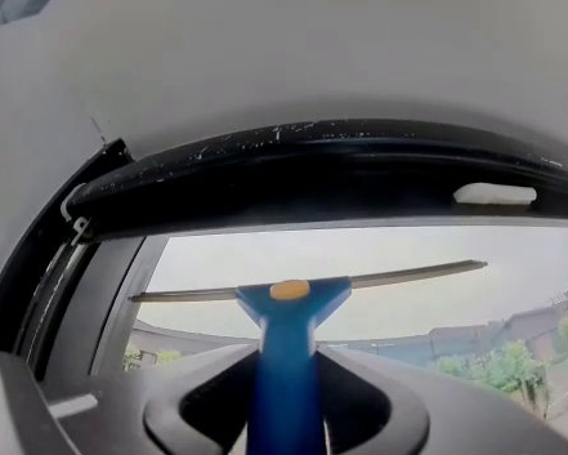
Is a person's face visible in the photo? No, there is no person's face visible in the photo.
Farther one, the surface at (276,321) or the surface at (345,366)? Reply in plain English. The surface at (276,321) is the more distant one.
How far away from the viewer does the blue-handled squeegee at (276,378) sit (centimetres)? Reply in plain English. 7.3 centimeters, roughly.
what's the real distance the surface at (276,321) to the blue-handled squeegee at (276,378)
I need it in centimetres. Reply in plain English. My estimate is 3.1 centimeters.
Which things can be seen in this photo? The view includes a squeegee, a window with a dark frame, a pale surface above it, green plants and buildings outside, and dark gripper parts.
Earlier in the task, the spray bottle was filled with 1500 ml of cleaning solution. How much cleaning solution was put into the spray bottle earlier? 1500 ml
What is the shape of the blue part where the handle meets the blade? It flares outward into a triangular, fan-like shape.
